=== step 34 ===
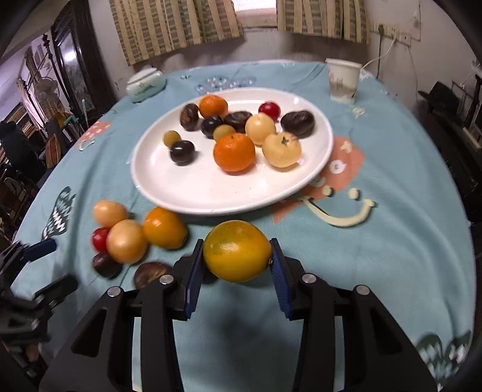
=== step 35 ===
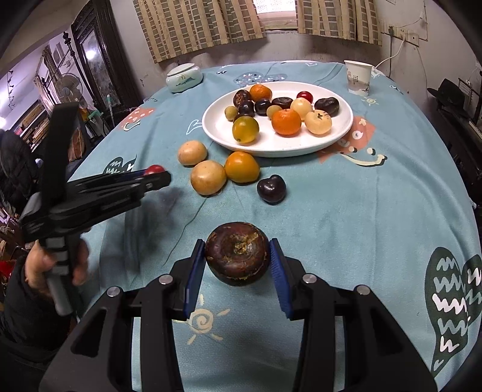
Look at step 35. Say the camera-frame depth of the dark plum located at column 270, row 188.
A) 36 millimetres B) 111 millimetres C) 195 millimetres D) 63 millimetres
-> C) 195 millimetres
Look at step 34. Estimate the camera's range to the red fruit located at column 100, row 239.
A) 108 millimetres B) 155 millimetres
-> B) 155 millimetres
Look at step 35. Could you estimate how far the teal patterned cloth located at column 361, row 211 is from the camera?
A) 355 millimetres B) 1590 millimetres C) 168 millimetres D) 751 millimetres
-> C) 168 millimetres
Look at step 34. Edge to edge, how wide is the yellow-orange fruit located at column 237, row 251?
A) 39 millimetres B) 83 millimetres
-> A) 39 millimetres
